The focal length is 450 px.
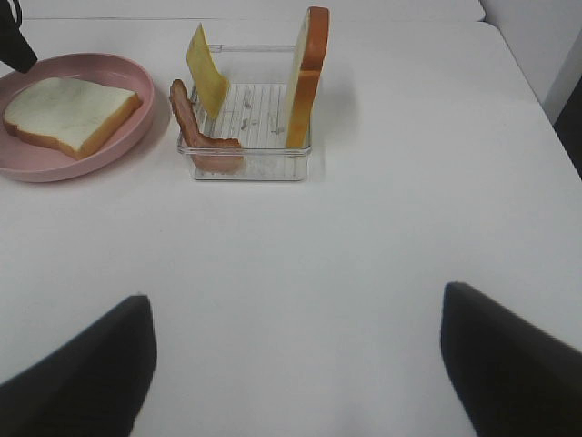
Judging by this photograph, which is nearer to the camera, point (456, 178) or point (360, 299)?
point (360, 299)

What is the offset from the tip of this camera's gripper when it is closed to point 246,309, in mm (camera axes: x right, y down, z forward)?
(-37, 60, 262)

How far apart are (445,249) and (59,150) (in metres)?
0.414

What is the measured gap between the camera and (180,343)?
14.33 inches

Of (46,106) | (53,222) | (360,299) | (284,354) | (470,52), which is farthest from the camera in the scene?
(470,52)

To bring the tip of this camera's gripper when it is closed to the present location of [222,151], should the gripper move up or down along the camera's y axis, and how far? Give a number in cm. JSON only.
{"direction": "up", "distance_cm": 8.1}

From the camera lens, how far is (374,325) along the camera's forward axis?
14.62 inches

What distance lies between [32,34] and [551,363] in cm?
77.4

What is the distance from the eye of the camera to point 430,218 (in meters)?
0.443

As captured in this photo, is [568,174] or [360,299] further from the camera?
[568,174]

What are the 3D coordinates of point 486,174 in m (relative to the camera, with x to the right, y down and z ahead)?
(0.205, -0.029, 0.481)

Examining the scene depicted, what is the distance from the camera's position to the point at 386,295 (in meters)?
0.389

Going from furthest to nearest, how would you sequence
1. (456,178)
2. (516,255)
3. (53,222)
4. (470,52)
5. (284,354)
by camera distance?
(470,52)
(456,178)
(53,222)
(516,255)
(284,354)

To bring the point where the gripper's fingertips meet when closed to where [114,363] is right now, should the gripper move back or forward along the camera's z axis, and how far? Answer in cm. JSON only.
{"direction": "back", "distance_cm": 2.6}

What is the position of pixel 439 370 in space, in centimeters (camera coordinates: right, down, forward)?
(11.3, 12.8, 34.8)

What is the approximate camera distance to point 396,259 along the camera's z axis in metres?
0.413

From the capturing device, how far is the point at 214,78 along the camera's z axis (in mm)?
544

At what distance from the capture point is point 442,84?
584mm

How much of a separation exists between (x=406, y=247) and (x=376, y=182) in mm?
84

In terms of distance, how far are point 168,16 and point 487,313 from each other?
71.2 cm

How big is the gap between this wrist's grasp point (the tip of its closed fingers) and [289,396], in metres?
0.243

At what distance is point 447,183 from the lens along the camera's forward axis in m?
0.473

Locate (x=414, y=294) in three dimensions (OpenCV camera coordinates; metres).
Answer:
(0.105, 0.079, 0.389)

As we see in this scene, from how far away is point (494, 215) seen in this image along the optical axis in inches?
17.51

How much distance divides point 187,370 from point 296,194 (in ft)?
0.652

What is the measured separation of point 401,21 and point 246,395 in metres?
0.576

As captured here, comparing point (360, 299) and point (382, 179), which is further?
point (382, 179)
